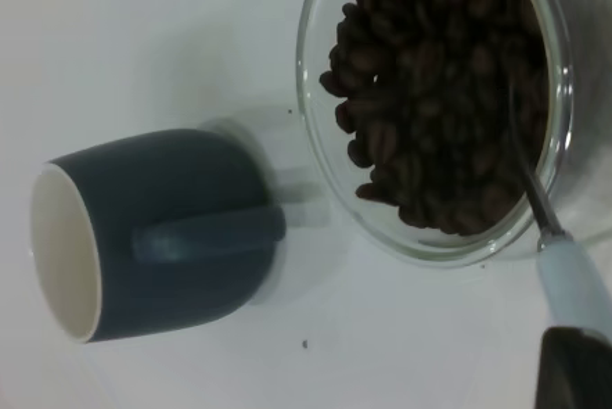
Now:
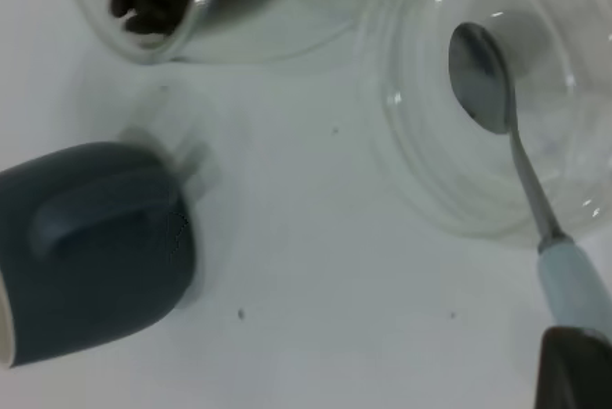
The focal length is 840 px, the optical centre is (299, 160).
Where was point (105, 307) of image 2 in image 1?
[182, 309]
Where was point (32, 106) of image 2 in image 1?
[115, 29]
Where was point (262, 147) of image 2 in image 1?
hidden
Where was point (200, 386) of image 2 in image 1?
[230, 369]
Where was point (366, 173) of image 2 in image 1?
[503, 315]
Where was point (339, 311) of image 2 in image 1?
[420, 402]
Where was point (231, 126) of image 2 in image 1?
hidden
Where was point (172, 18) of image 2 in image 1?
[417, 202]
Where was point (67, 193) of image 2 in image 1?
[178, 203]
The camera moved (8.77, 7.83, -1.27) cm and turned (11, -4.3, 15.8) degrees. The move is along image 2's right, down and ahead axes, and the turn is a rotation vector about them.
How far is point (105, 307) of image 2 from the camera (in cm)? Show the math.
Same point in image 1: (182, 309)
Lens distortion: small
Corrected for the turn = (182, 309) rotated by (-11, 4.3, -15.8) degrees = (310, 499)
Disparity in x = 310 − 105 = 205 px
Pixels from centre = 310 − 299 = 11 px
Depth = (focal length × move right − pixels from centre × move ahead) / disparity = (840 × 8.77 − 11 × (-1.27)) / 205 = (7366.8 − (-13.97)) / 205 = 7380.77 / 205 = 36.0 cm
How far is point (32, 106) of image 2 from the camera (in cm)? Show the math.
Same point in image 1: (115, 29)
Lens distortion: small
Corrected for the turn = (115, 29) rotated by (-11, 4.3, -15.8) degrees = (174, 235)
Disparity in x = 174 − 32 = 142 px
Pixels from centre = 174 − 299 = -125 px
Depth = (focal length × move right − pixels from centre × move ahead) / disparity = (840 × 8.77 − (-125) × (-1.27)) / 142 = (7366.8 − 158.75) / 142 = 7208.05 / 142 = 50.8 cm
